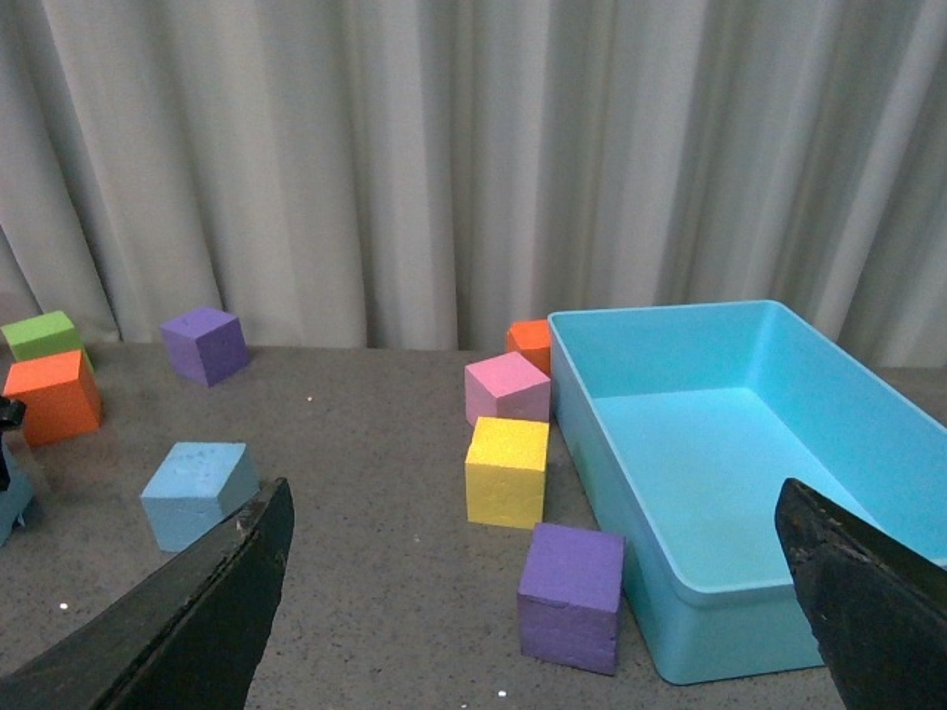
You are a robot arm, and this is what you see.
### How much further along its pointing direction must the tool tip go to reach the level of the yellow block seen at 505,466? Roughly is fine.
Around 10 inches to go.

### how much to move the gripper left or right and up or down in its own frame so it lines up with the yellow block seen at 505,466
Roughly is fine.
It's 1 inch right and 8 inches down.

